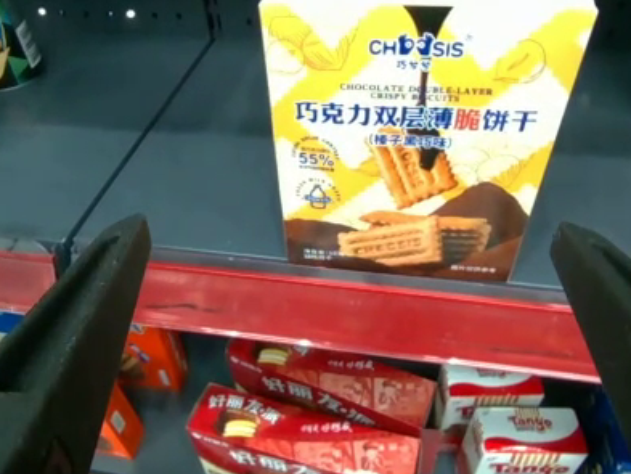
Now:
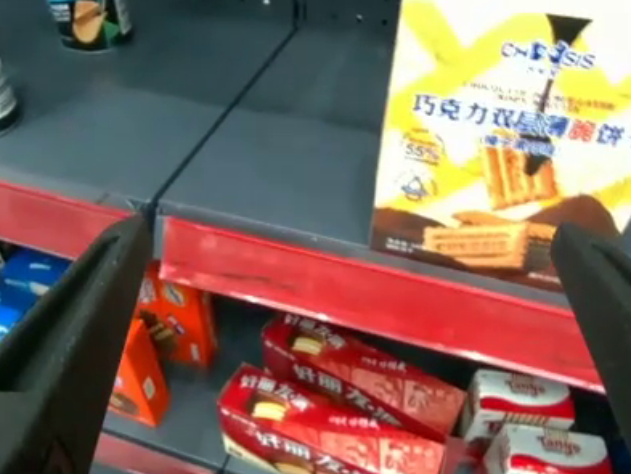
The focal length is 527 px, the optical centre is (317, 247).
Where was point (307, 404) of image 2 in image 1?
[278, 416]
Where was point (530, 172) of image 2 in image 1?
[426, 167]
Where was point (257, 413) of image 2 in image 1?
[228, 433]
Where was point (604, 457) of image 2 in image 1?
[576, 428]
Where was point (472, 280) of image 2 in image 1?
[394, 280]
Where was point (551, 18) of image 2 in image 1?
[410, 9]
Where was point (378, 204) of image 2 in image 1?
[286, 217]
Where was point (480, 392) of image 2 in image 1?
[449, 380]
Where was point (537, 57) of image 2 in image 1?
[405, 51]
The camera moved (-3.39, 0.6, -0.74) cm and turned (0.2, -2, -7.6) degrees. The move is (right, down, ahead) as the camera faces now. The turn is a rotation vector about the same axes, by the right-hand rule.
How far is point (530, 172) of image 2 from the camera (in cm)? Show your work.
Same point in image 1: (426, 167)
Lens distortion: small
Corrected for the turn = (426, 167) rotated by (-0.2, 2, 7.6) degrees = (455, 185)
Shift in x = 455 − 530 = -75 px
Pixels from centre = 455 − 317 = 138 px
Depth = (focal length × move right − pixels from centre × move ahead) ÷ shift = (527 × (-3.39) − 138 × (-0.74)) ÷ (-75) = (-1786.53 − (-102.12)) ÷ (-75) = -1684.41 ÷ (-75) = 22.5 cm
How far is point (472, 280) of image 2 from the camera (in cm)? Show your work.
Same point in image 1: (394, 280)
Lens distortion: small
Corrected for the turn = (394, 280) rotated by (-0.2, 2, 7.6) degrees = (408, 293)
Shift in x = 408 − 472 = -64 px
Pixels from centre = 408 − 317 = 91 px
Depth = (focal length × move right − pixels from centre × move ahead) ÷ shift = (527 × (-3.39) − 91 × (-0.74)) ÷ (-64) = (-1786.53 − (-67.34)) ÷ (-64) = -1719.19 ÷ (-64) = 26.9 cm
